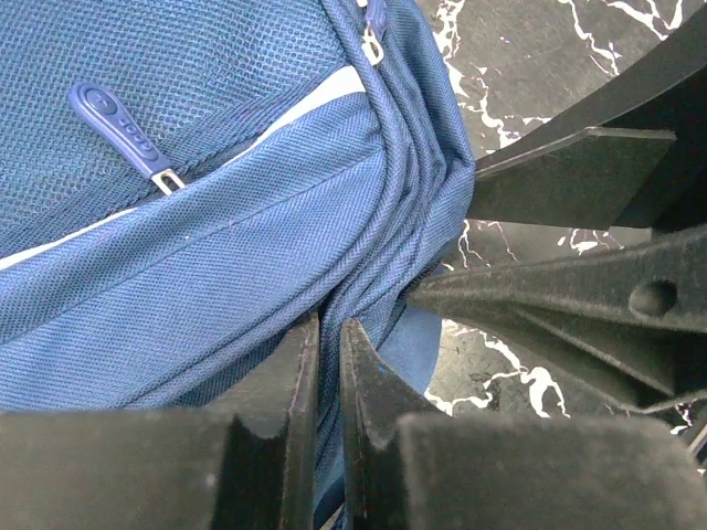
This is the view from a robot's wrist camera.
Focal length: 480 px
camera to the surface at (x=60, y=491) distance pls 3.0 centimetres
How far is the surface at (x=550, y=172) from the surface at (x=433, y=278)? 4.8 centimetres
Between the surface at (x=235, y=147) and the surface at (x=60, y=491), what's the distance? 11.4 centimetres
